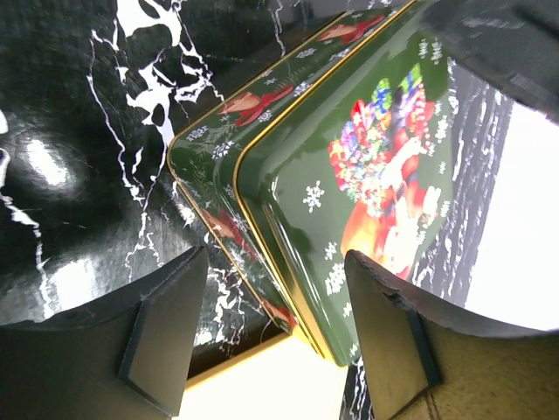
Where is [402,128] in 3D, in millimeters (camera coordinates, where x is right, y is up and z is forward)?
(65, 46, 182)

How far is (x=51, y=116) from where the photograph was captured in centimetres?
12.8

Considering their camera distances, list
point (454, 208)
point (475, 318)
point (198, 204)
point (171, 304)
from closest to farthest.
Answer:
1. point (475, 318)
2. point (171, 304)
3. point (198, 204)
4. point (454, 208)

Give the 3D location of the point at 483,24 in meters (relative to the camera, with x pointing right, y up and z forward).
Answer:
(0.087, 0.080, 0.144)

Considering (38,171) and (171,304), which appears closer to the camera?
(171,304)

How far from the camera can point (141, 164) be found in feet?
0.51

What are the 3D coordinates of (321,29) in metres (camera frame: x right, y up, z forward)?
(0.025, 0.113, 0.209)

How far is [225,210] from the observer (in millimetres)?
147

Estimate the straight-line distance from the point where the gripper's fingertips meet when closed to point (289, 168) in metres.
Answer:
0.04

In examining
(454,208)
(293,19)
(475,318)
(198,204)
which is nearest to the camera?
(475,318)

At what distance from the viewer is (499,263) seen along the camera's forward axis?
2.142ft

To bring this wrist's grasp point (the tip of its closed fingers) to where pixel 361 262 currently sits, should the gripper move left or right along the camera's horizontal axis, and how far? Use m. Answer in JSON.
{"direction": "right", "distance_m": 0.032}

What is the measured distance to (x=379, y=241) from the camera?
19.8 cm

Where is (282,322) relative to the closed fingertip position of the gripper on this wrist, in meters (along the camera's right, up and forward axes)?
(0.003, -0.054, 0.079)

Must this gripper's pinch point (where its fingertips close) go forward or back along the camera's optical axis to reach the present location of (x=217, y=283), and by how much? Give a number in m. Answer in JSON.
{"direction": "forward", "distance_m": 0.059}

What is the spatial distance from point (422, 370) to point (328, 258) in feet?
0.30

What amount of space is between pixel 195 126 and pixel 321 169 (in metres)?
0.07

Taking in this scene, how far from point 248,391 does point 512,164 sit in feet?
1.97

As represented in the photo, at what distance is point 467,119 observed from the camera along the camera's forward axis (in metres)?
0.42

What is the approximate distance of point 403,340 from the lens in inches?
3.26

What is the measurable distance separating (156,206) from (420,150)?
0.510ft

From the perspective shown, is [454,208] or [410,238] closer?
[410,238]

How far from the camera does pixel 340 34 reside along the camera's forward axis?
184 millimetres

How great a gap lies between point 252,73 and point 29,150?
0.11 metres

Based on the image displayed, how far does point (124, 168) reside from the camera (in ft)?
0.50

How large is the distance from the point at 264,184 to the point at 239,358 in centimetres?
15.0
